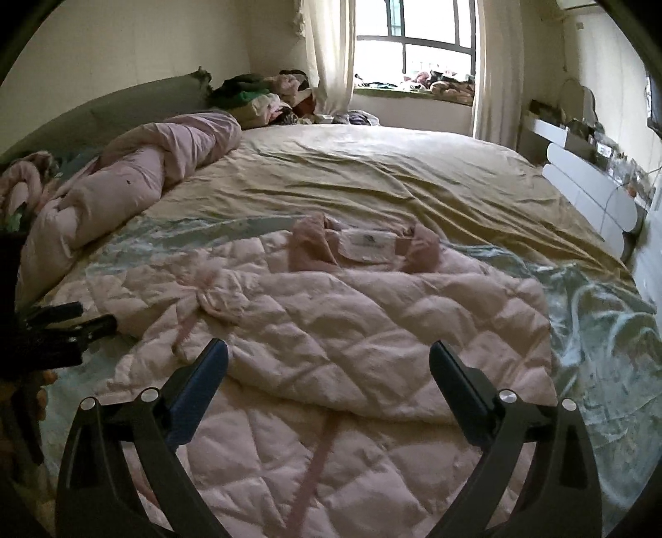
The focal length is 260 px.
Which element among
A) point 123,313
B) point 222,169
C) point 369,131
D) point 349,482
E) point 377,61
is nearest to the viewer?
point 349,482

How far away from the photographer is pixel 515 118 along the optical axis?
1623mm

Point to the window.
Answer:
[432, 27]

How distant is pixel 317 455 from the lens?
17.5cm

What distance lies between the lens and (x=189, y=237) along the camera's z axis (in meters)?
0.51

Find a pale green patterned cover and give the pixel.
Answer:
(600, 331)

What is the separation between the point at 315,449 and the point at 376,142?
1118 millimetres

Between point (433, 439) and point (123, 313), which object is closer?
point (433, 439)

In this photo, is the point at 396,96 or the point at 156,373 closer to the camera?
the point at 156,373

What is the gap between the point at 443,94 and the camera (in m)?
1.84

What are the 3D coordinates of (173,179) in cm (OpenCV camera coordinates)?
(-59.3, -35.4, 79.2)

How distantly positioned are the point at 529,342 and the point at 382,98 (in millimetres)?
2624

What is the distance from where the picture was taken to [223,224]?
1.666 ft

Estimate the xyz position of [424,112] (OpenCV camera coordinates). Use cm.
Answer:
(95.5, -159.0, 203.7)

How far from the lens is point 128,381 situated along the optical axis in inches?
8.21

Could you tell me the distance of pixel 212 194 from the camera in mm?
683

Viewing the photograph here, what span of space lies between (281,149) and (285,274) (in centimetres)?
88.9

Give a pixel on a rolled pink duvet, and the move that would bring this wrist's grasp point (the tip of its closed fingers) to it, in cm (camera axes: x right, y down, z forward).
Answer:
[124,181], offset (-65.1, -32.5, 44.5)

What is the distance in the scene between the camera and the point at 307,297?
287 mm

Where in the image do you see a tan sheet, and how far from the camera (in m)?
(372, 165), 0.727 m

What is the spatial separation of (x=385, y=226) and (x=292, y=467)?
0.43 meters
